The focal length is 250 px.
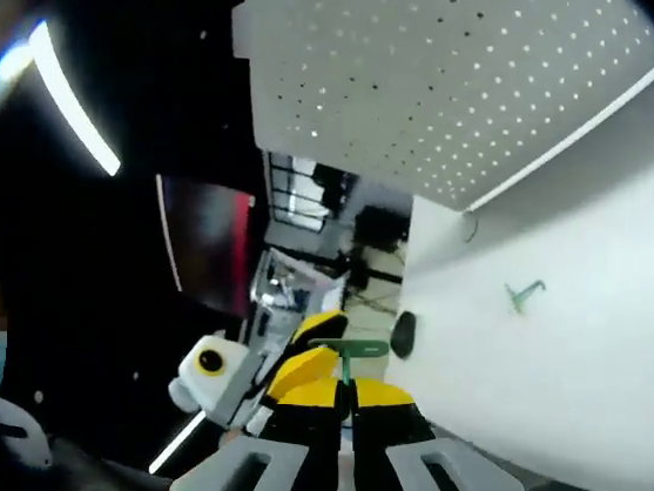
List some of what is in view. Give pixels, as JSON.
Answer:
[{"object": "white counter", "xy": [600, 361]}]

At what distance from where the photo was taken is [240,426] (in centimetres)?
14.8

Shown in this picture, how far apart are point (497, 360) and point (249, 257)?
0.714 meters

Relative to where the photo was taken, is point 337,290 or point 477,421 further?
point 337,290

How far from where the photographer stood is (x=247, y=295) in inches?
34.59

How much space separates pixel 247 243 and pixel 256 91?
52.8 cm

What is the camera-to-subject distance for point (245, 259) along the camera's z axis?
769 millimetres

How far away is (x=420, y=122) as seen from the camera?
250 mm

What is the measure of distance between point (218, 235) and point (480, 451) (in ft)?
2.619

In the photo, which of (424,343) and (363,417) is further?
(424,343)

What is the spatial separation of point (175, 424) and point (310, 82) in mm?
5079

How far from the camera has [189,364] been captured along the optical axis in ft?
0.571

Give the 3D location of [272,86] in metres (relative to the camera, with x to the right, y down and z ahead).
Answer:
(-0.067, -0.189, 0.247)

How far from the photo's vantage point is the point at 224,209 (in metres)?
0.663

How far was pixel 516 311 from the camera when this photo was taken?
220 millimetres

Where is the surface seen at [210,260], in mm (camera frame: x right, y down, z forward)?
(-401, 45, 791)

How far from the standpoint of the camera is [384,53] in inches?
7.10

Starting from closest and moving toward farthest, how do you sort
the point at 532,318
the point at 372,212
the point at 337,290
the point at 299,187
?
1. the point at 532,318
2. the point at 337,290
3. the point at 372,212
4. the point at 299,187
